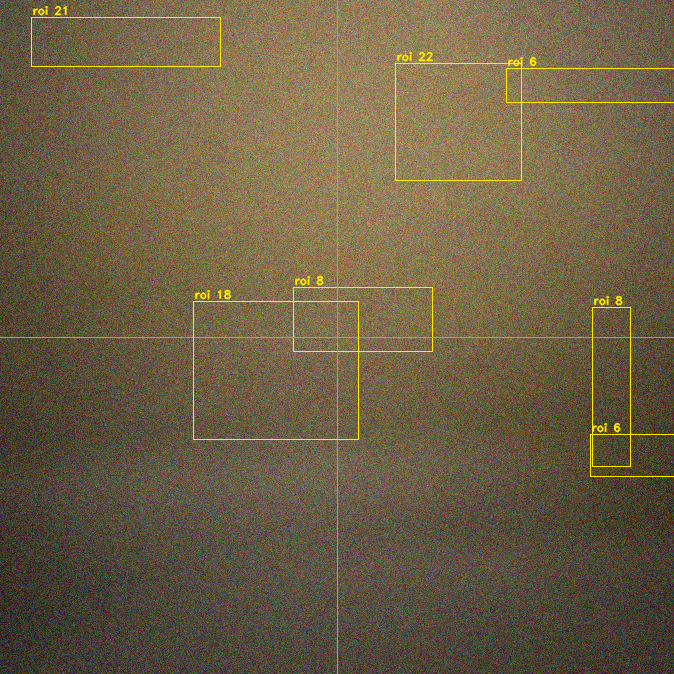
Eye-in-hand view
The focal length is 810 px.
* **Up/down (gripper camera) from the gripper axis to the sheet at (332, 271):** Up
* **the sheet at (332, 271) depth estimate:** 7.7 cm
